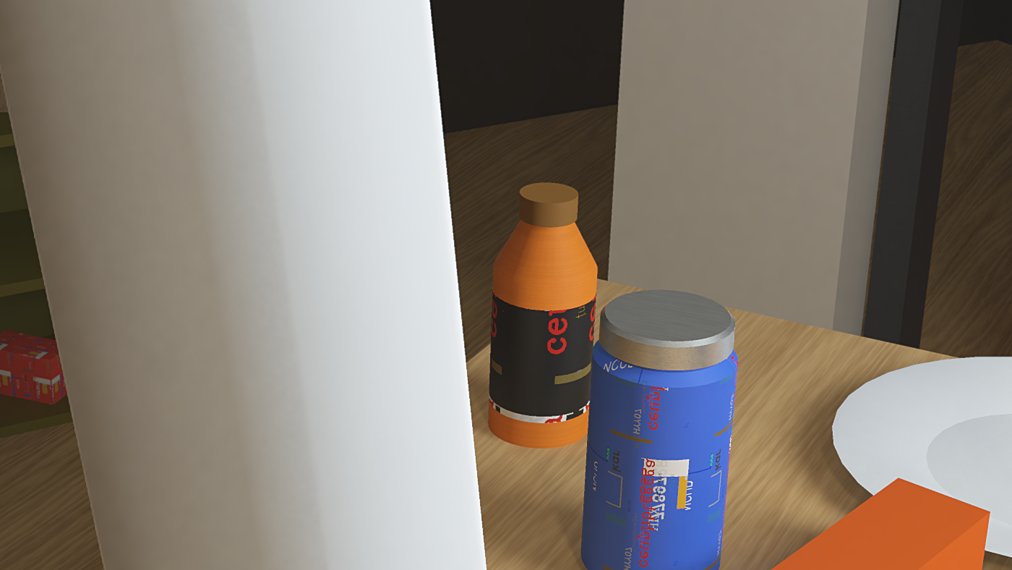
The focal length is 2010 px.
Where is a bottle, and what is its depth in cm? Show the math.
Location: (542, 324)
Opposite edges: (536, 448), (549, 183)
Span in the image = √((549 - 536)² + (448 - 183)²) = 265 px
True span ≈ 13.9 cm
Depth = focal length × true span / span in the image = 2010 × 13.9 / 265 = 105.4 cm
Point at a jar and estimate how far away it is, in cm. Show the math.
Location: (658, 433)
Opposite edges: (587, 427), (731, 435)
Span in the image = √((731 - 587)² + (435 - 427)²) = 144 px
True span ≈ 6.4 cm
Depth = focal length × true span / span in the image = 2010 × 6.4 / 144 = 89.3 cm
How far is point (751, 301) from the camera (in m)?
2.731
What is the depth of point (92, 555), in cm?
260.6
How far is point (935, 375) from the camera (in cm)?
112.2
